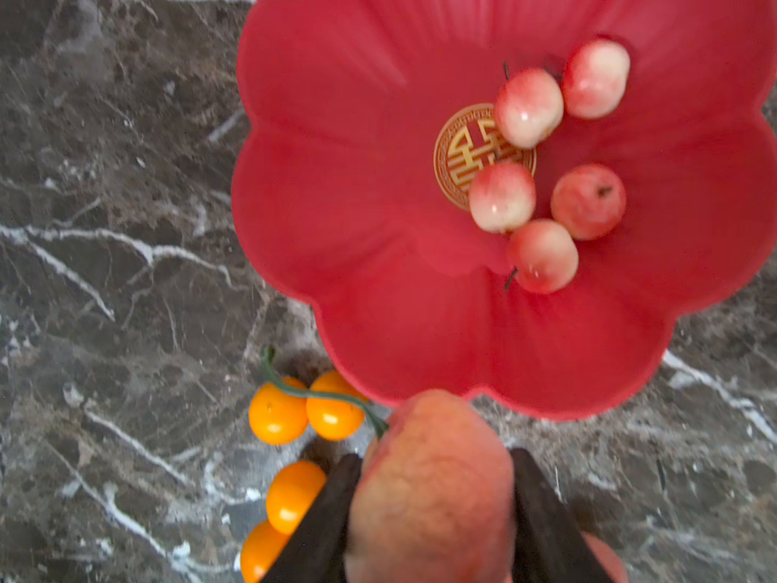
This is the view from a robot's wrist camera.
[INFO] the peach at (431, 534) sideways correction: 0.1 centimeters to the left
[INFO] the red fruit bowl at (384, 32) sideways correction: 3.1 centimeters to the left
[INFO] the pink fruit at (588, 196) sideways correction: 7.3 centimeters to the right
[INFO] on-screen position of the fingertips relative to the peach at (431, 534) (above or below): above
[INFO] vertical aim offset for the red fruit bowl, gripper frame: 10.7 centimeters up
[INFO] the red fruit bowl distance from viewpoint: 20.7 centimeters
